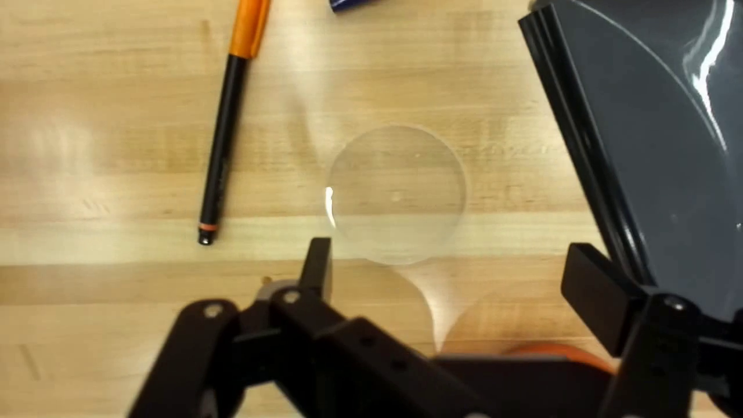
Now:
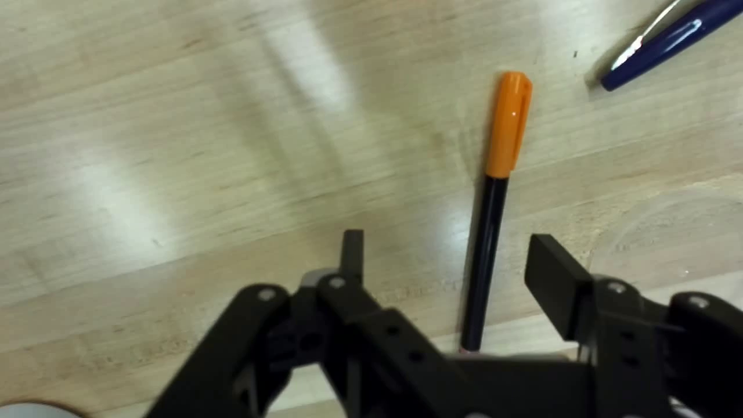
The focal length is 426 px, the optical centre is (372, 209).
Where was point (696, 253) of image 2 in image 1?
[415, 187]
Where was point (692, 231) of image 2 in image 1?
[411, 164]
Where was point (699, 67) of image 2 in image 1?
[410, 17]
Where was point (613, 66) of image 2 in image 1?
out of view
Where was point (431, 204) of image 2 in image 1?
[195, 84]
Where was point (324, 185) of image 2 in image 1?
[107, 44]
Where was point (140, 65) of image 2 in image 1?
out of view
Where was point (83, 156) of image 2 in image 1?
out of view
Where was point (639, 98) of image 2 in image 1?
[365, 32]
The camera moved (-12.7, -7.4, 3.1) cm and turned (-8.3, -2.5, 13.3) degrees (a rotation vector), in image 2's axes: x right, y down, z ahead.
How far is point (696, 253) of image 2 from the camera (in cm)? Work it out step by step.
In image 1: (415, 187)
Lens distortion: small
Without the rotation = (415, 187) rotated by (8.3, 2.5, -13.3) degrees = (421, 113)
Shift in x = 421 - 696 = -275 px
Pixels from centre = 421 - 372 = 49 px
Depth = (focal length * move right - pixels from centre * move ahead) / shift = (426 * (-12.7) - 49 * 3.1) / (-275) = (-5410.2 - 151.9) / (-275) = -5562.1 / (-275) = 20.2 cm
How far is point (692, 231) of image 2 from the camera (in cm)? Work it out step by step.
In image 1: (411, 164)
Lens distortion: small
Without the rotation = (411, 164) rotated by (8.3, 2.5, -13.3) degrees = (412, 90)
Shift in x = 412 - 692 = -280 px
Pixels from centre = 412 - 372 = 40 px
Depth = (focal length * move right - pixels from centre * move ahead) / shift = (426 * (-12.7) - 40 * 3.1) / (-280) = (-5410.2 - 124) / (-280) = -5534.2 / (-280) = 19.8 cm
